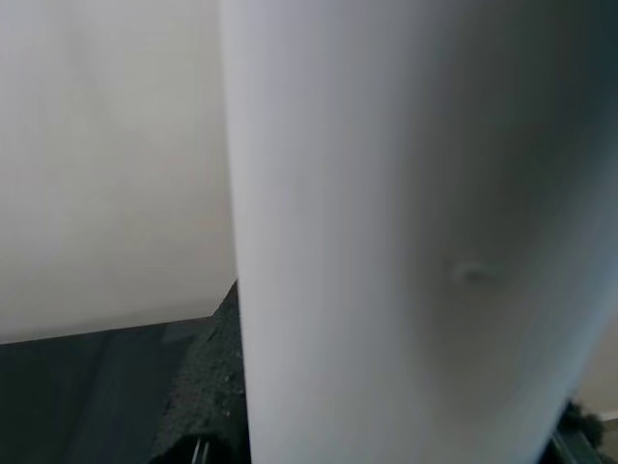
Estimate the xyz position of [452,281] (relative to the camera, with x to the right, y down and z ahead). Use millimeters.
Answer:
(38, 13, 107)

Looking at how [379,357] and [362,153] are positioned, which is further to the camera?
[362,153]

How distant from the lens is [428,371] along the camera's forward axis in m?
0.072

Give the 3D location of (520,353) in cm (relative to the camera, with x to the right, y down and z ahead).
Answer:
(4.4, 2.5, 8.2)

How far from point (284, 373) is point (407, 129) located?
0.242 ft

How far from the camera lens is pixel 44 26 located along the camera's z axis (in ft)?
1.081

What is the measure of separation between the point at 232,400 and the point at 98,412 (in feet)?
1.653

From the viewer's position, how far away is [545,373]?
0.081 meters

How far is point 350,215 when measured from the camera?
0.112m

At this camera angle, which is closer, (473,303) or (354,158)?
(473,303)

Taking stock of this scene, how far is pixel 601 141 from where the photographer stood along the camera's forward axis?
0.391 feet

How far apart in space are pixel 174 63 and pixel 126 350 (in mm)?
372

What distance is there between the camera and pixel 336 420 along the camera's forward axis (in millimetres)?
80

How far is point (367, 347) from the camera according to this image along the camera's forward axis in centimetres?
7.6

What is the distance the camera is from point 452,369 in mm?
75

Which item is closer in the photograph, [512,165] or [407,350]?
[407,350]

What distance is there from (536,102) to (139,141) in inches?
15.26

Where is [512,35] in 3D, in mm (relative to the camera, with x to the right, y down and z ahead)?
(52, -52, 102)

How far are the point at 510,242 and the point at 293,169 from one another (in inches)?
2.93

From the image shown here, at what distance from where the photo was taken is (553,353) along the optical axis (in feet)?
0.314
